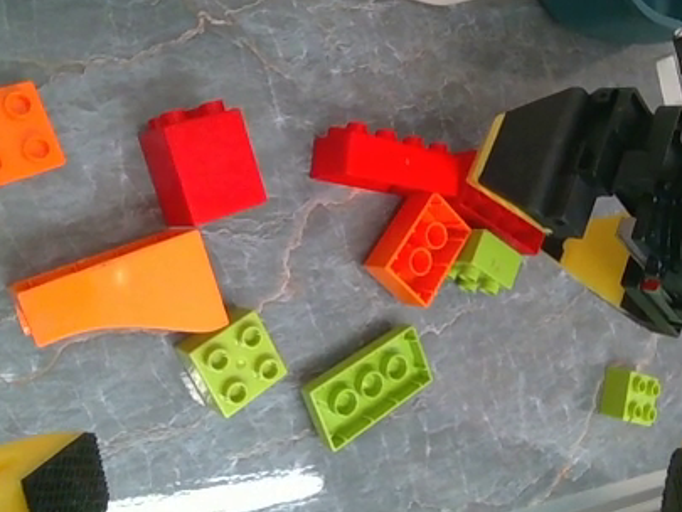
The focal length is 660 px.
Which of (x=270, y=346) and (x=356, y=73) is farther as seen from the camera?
(x=356, y=73)

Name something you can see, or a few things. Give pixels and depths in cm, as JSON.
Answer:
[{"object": "red brick", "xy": [485, 216], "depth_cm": 34.0}]

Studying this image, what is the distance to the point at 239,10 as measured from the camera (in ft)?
0.936

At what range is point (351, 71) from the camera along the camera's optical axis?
1.040 ft

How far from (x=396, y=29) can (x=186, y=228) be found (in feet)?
0.510

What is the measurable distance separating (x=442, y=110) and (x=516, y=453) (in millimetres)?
202

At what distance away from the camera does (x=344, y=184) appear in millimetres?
306

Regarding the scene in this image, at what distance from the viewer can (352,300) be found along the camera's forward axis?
0.322m

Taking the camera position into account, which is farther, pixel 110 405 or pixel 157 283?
pixel 110 405

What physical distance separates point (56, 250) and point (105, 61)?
0.075 m

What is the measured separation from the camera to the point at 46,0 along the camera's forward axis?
24.5cm

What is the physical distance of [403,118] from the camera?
13.17 inches

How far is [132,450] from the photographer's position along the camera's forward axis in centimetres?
26.8

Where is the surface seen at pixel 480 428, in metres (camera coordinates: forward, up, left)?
(0.370, -0.096, -0.078)

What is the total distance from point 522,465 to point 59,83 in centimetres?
31.6

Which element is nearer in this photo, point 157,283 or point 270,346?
point 157,283

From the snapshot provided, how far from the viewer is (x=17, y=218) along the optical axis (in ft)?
0.799

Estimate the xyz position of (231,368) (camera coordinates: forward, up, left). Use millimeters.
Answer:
(268, -44, 43)
